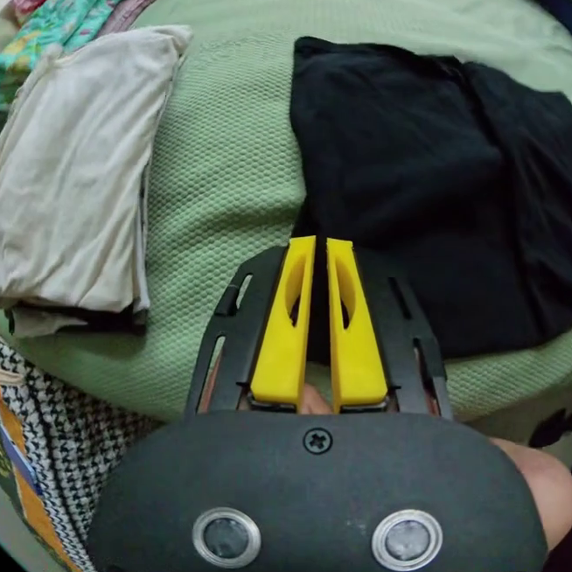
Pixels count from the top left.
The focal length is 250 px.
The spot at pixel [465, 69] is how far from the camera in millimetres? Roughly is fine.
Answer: 170
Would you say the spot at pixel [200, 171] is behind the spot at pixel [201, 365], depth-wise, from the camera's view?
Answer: yes
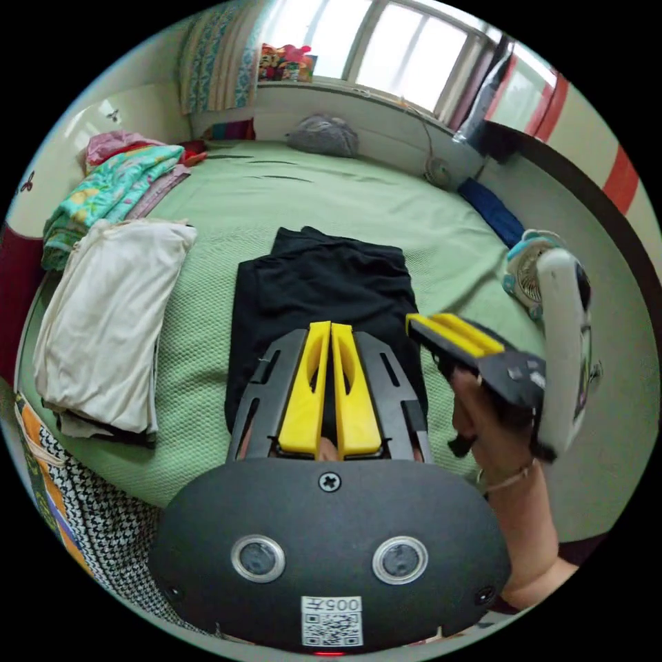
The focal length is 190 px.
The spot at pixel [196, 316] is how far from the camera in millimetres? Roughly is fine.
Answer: 230
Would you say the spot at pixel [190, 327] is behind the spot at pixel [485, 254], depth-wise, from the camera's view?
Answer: no
